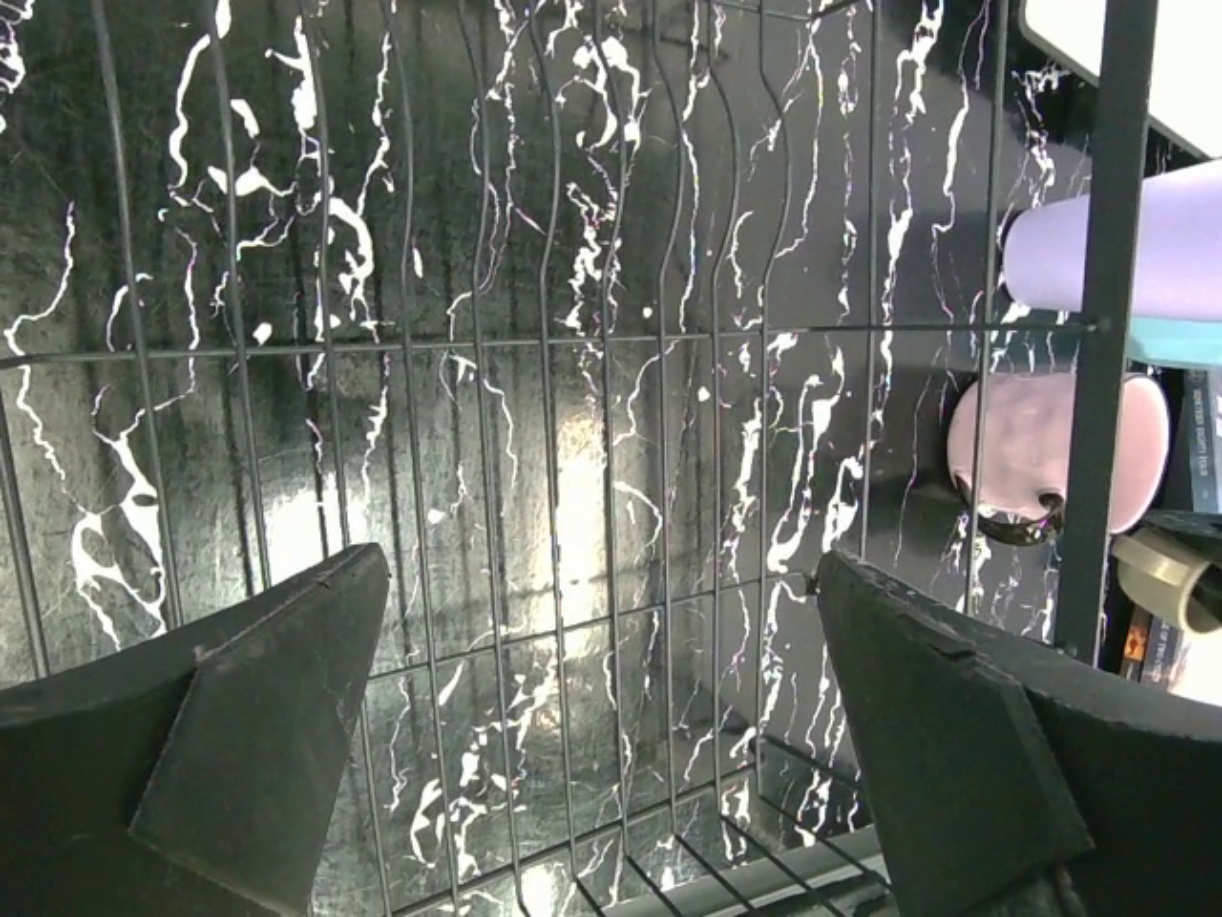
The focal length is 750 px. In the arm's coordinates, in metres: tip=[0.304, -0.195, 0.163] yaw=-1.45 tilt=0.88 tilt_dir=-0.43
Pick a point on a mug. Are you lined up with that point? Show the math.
Mug: pixel (1028, 409)
Where the gripper would land if it went straight down: (391, 463)
Gap right in the picture ≈ 0.333 m
Gap up in the picture ≈ 0.014 m
Picture right, in the arm's axes = (cos(yaw), sin(yaw)) = (cos(-1.45), sin(-1.45)) = (0.121, -0.993)
Picture up, in the arm's axes = (-sin(yaw), cos(yaw)) = (0.993, 0.121)
Move = gap right × picture right + gap up × picture up = 0.333 × (0.121, -0.993) + 0.014 × (0.993, 0.121) = (0.054, -0.329) m
Target = tip + move = (0.304, -0.195) + (0.054, -0.329) = (0.358, -0.524) m
Length of the move = √(0.054² + (-0.329)²) = 0.333 m
Lined up (within 0.02 m)? 0.333 ≥ 0.02, so no
